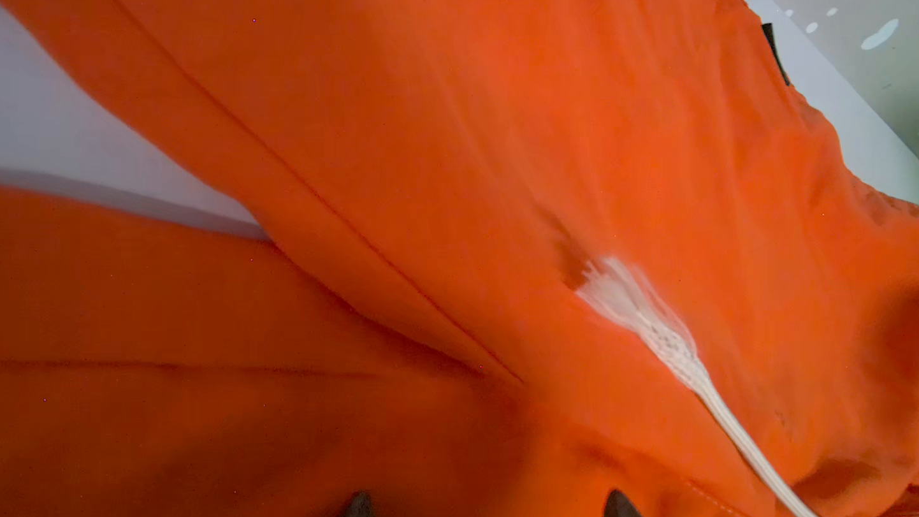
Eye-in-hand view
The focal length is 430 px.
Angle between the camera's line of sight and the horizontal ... 58 deg
